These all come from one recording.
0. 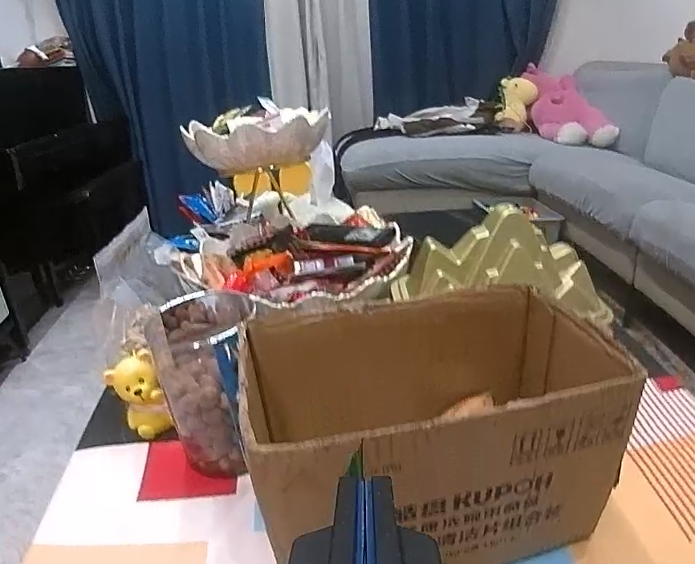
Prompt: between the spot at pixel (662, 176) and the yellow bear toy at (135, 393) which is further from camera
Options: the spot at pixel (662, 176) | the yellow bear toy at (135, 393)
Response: the spot at pixel (662, 176)

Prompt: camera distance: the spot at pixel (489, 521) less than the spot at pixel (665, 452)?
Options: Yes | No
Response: Yes

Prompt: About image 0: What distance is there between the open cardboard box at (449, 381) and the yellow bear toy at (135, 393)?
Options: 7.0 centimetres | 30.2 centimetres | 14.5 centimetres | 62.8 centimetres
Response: 30.2 centimetres

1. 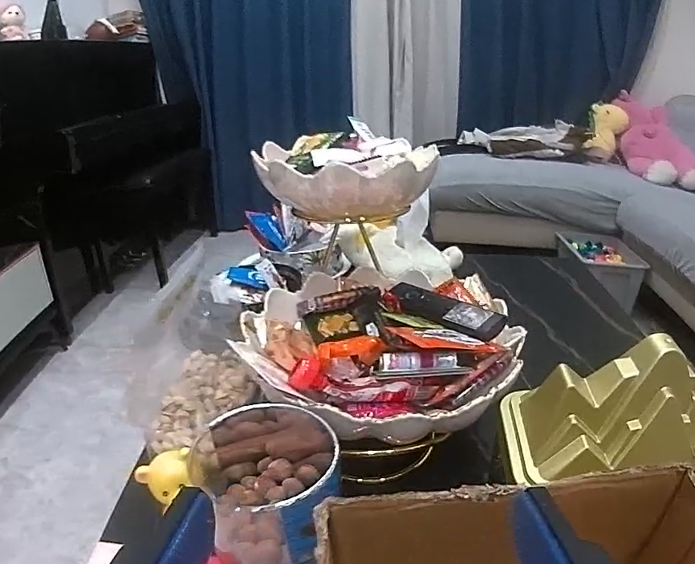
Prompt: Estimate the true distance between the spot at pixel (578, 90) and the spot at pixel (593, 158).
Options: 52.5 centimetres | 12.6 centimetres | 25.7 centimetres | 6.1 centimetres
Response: 52.5 centimetres

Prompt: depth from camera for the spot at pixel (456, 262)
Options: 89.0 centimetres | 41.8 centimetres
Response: 89.0 centimetres

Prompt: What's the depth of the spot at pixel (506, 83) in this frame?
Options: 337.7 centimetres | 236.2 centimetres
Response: 236.2 centimetres

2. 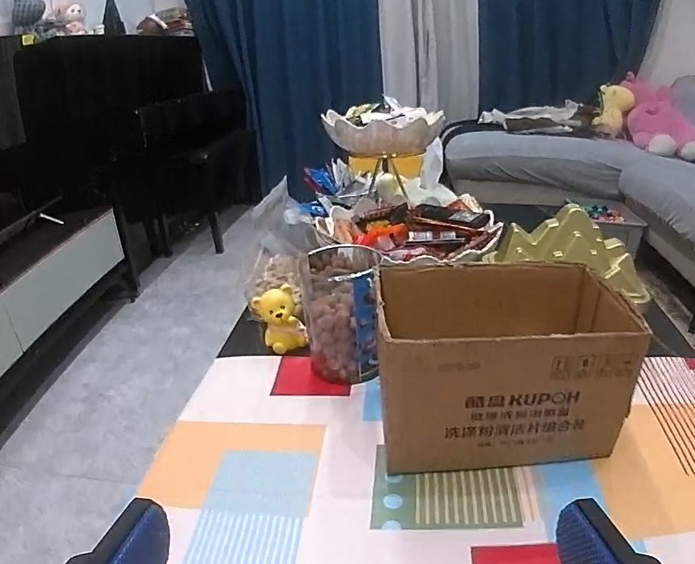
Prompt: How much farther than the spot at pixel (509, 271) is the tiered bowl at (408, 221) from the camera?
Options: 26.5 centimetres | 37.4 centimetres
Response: 26.5 centimetres

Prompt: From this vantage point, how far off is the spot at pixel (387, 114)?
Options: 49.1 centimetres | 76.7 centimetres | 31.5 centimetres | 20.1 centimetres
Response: 76.7 centimetres

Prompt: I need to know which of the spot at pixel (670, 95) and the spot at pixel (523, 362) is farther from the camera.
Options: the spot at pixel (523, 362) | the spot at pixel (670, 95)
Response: the spot at pixel (670, 95)

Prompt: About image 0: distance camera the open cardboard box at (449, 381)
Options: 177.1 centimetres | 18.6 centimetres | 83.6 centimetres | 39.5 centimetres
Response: 39.5 centimetres

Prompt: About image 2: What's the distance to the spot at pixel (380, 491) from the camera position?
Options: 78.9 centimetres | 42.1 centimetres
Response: 42.1 centimetres

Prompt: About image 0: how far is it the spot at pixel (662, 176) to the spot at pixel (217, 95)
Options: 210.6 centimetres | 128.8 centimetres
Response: 210.6 centimetres

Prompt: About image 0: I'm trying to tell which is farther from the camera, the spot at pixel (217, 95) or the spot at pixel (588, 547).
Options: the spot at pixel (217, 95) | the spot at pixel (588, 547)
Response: the spot at pixel (217, 95)

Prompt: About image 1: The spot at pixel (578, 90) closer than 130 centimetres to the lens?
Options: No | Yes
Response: No

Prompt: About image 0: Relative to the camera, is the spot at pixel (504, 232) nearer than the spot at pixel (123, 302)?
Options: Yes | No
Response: Yes

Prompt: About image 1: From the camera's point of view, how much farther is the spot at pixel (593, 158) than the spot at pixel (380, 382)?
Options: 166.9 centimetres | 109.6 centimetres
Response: 166.9 centimetres

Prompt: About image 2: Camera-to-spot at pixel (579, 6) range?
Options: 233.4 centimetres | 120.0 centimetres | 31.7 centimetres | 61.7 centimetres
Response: 233.4 centimetres

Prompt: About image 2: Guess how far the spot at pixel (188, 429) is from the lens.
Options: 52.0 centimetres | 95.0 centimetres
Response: 52.0 centimetres

